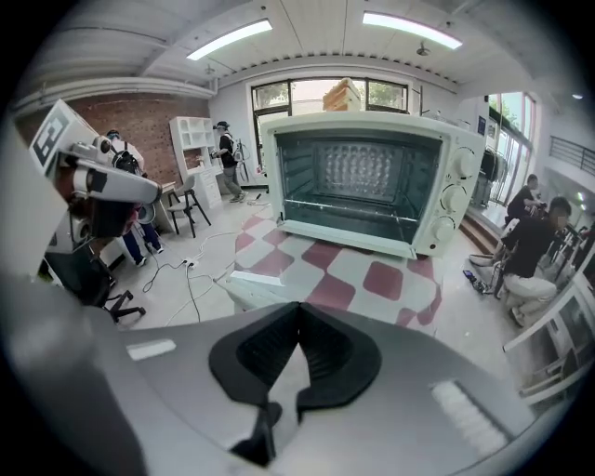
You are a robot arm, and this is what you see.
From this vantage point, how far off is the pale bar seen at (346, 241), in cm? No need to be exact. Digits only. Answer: 30
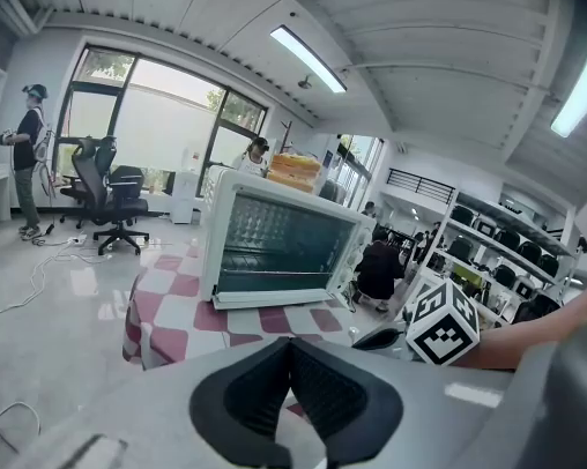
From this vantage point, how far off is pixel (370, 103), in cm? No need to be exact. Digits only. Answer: 242
